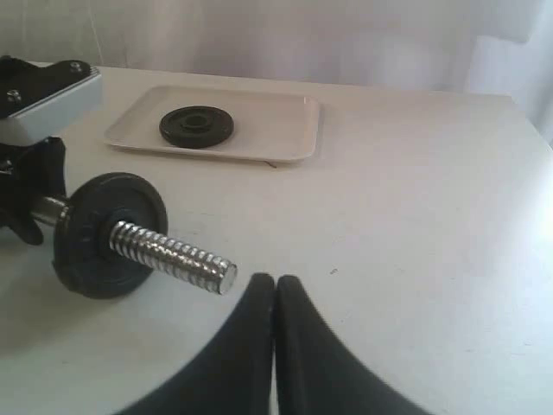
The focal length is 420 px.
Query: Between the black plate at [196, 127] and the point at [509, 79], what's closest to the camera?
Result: the black plate at [196, 127]
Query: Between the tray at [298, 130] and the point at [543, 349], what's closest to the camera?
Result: the point at [543, 349]
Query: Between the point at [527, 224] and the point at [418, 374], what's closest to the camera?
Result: the point at [418, 374]
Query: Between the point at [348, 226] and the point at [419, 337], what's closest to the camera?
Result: the point at [419, 337]
